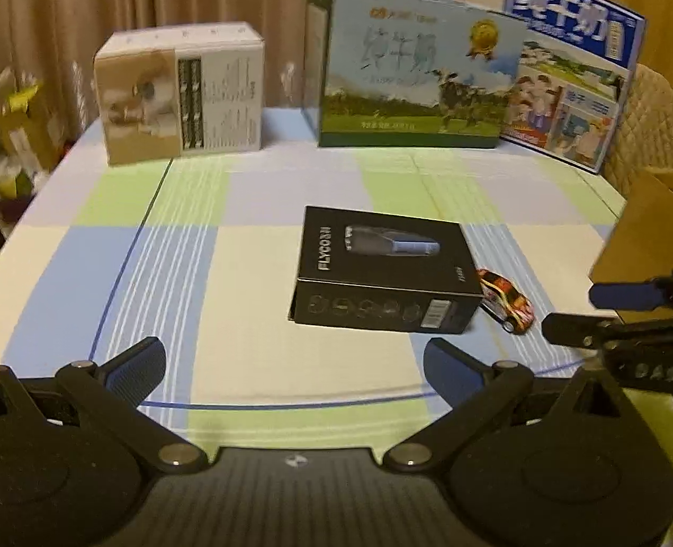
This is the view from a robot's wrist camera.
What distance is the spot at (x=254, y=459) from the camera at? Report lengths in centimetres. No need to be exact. Estimated at 6 cm.
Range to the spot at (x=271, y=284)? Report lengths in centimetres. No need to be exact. Estimated at 30 cm.
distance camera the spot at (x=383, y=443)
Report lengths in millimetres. The spot at (x=383, y=443) sits about 216 mm away.
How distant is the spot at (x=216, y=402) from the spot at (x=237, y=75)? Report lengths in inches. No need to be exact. Just about 13 in.
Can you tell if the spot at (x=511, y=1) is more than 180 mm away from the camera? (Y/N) Y
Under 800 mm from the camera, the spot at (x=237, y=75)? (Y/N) Y
